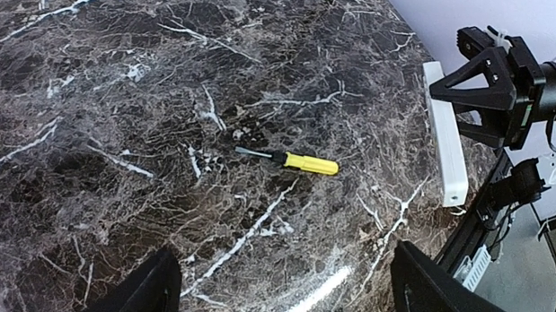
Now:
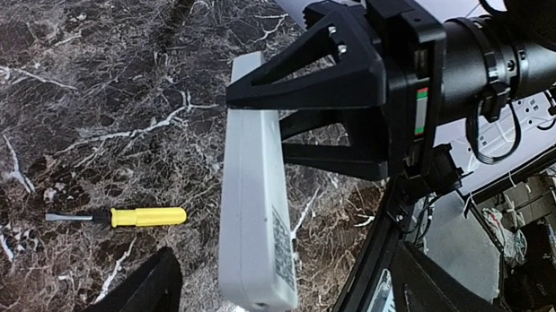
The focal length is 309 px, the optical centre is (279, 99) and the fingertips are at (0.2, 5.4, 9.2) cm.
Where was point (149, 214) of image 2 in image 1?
[313, 161]
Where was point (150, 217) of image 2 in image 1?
[314, 163]
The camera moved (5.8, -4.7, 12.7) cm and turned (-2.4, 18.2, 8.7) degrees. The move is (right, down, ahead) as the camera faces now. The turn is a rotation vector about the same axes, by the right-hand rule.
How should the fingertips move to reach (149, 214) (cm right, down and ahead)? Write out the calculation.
Match in image 1: (313, 161)
Lens distortion: too large to triangulate
Depth by eye ≈ 27.6 cm
Right of the camera ≈ -13.1 cm
Down from the camera ≈ 11.5 cm
From the fingertips = (right, down, depth) - fingertips = (-13.1, 11.5, 27.6) - (0.2, 5.4, 9.2) = (-13.3, 6.1, 18.4) cm
Would the fingertips close on that exact spot? no
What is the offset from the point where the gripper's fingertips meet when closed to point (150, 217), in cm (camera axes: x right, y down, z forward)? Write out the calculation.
Match in image 1: (314, 163)
Lens distortion: too large to triangulate
Depth by eye ≈ 27.6 cm
Right of the camera ≈ -13.0 cm
Down from the camera ≈ 11.8 cm
From the fingertips = (right, down, depth) - fingertips = (-13.0, 11.8, 27.6) - (0.2, 5.4, 9.2) = (-13.2, 6.4, 18.4) cm
Would the fingertips close on that exact spot? no
